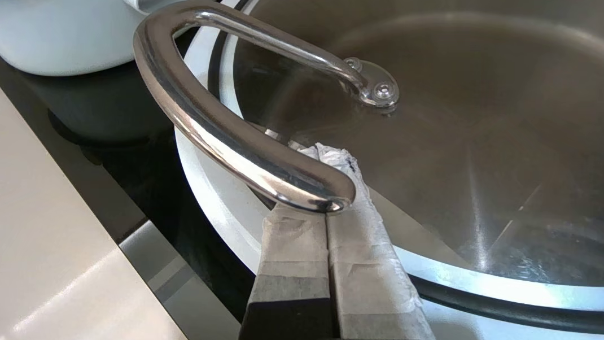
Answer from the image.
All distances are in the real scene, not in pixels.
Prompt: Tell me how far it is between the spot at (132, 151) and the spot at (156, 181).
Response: 2.0 in.

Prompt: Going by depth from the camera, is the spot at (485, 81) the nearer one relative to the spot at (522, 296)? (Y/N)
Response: N.

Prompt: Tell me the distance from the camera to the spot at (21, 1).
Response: 13.4 in.

